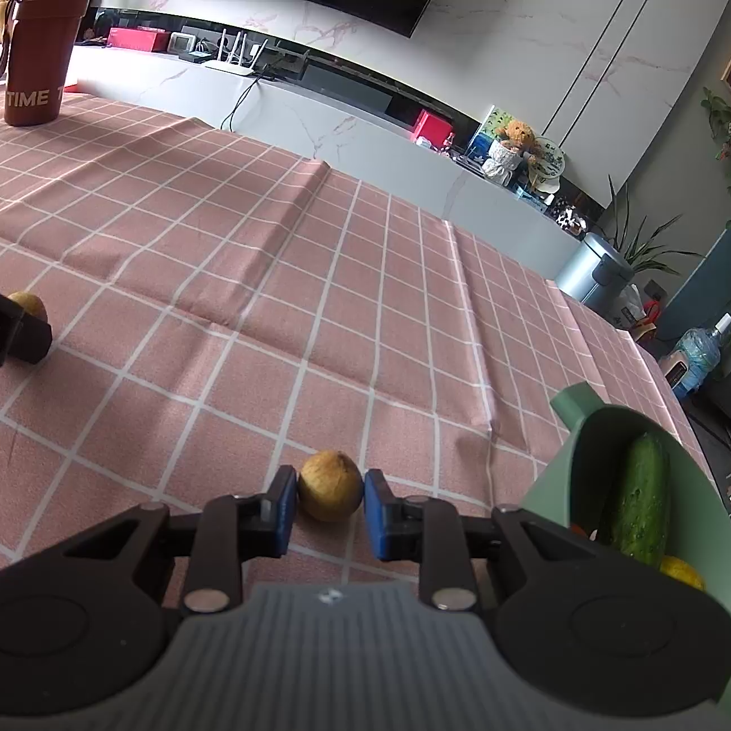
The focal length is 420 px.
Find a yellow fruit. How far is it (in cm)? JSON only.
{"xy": [330, 486], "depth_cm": 13.7}
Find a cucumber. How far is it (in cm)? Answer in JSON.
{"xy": [633, 526], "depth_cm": 14.3}
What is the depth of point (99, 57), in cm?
116.1
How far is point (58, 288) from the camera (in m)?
0.18
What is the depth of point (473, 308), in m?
0.35
